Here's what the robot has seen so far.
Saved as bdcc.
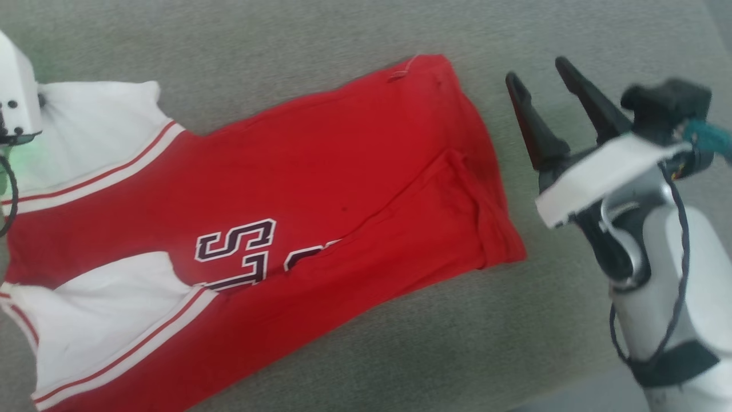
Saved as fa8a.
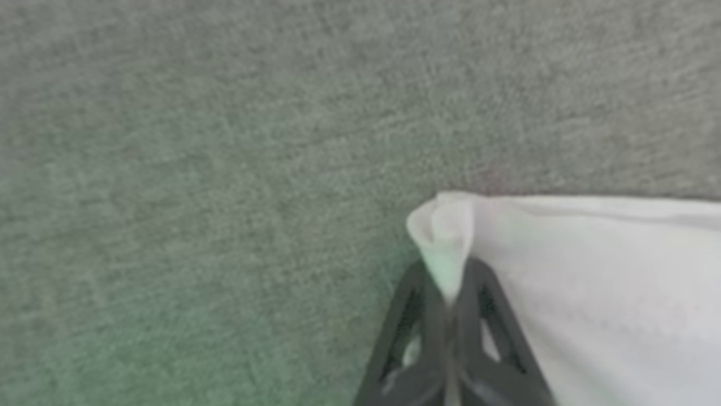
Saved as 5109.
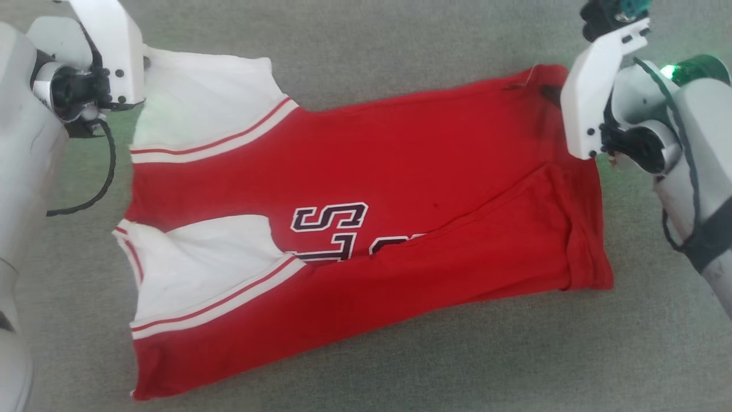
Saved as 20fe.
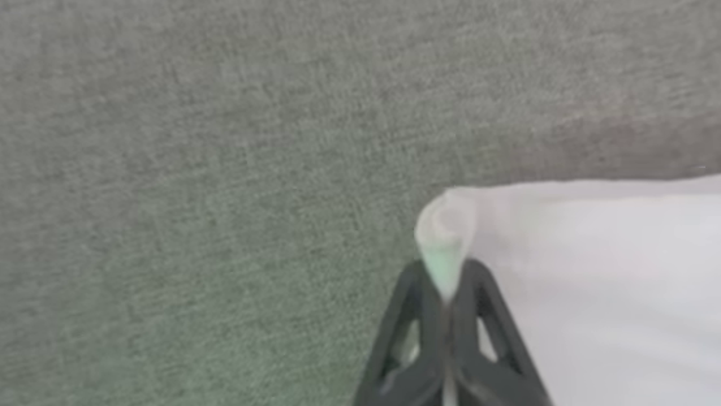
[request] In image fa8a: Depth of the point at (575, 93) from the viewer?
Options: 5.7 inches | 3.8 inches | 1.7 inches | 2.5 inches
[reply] 3.8 inches
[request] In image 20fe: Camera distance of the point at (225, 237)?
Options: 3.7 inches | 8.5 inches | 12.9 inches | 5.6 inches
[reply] 5.6 inches
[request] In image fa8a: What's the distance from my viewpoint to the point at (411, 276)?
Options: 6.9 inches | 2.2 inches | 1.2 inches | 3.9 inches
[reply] 3.9 inches
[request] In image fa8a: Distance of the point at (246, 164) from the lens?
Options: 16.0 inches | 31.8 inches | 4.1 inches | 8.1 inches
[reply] 4.1 inches
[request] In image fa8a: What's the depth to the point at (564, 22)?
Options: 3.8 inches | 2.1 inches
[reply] 3.8 inches
